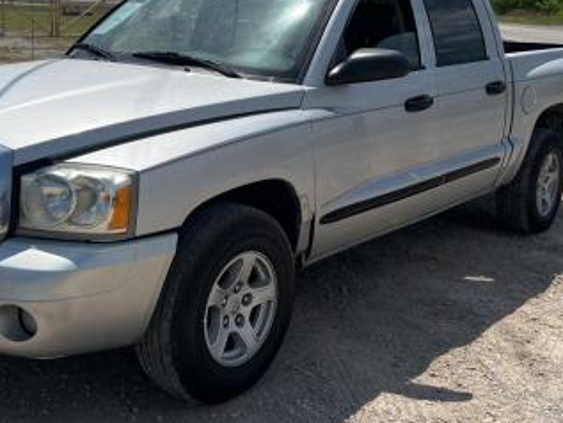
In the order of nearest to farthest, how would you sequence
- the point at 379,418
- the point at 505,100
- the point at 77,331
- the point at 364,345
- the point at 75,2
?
the point at 77,331, the point at 379,418, the point at 364,345, the point at 505,100, the point at 75,2

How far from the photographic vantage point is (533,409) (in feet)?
12.6

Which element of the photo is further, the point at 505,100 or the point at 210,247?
the point at 505,100

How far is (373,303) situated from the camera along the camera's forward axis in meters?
4.98

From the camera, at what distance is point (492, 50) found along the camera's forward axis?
18.4 ft

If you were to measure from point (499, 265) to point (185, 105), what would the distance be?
2871mm

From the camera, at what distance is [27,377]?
3903 mm

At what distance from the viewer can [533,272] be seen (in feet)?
18.5

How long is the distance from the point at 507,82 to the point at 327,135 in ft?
6.68

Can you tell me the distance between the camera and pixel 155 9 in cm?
492

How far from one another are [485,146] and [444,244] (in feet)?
2.87

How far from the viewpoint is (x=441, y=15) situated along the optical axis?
5206 millimetres

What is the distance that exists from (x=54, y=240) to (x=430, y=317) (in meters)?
2.34

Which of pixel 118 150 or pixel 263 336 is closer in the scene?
pixel 118 150

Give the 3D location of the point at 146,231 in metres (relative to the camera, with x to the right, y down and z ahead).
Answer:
(-0.49, 0.07, 3.23)

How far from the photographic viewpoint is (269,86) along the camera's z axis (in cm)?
398

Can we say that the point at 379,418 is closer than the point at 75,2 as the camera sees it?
Yes

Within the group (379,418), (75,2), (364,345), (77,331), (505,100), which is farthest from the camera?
(75,2)

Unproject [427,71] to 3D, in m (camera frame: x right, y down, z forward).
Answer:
(0.79, -0.76, 4.87)

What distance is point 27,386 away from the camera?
3.83 m

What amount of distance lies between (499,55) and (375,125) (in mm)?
1646

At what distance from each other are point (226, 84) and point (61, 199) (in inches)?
43.4

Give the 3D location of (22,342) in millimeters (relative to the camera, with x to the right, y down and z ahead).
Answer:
(-909, 456, 3141)
